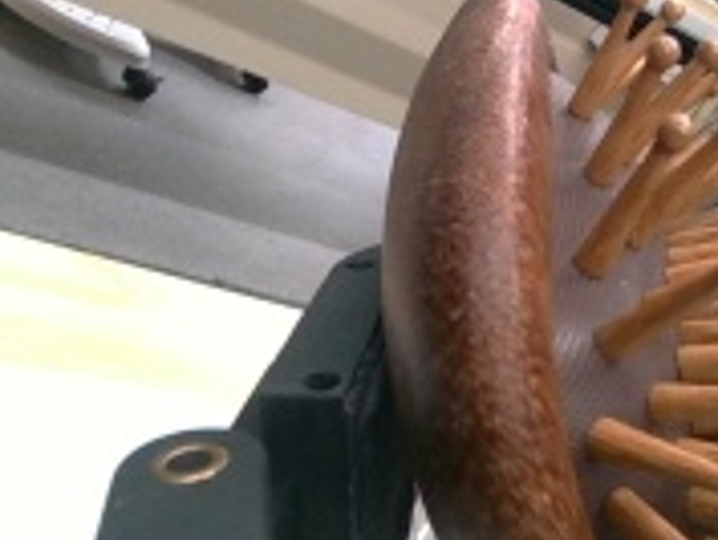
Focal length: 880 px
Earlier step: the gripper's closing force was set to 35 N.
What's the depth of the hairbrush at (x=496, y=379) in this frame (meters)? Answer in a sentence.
The image puts the hairbrush at (x=496, y=379) at a depth of 0.072 metres.

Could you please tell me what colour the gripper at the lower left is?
Dark green or nearly black

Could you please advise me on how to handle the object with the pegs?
Please grip it by its solid wooden body and avoid pressing on the pegs.

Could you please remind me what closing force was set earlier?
35 N

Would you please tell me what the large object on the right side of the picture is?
A wooden hairbrush

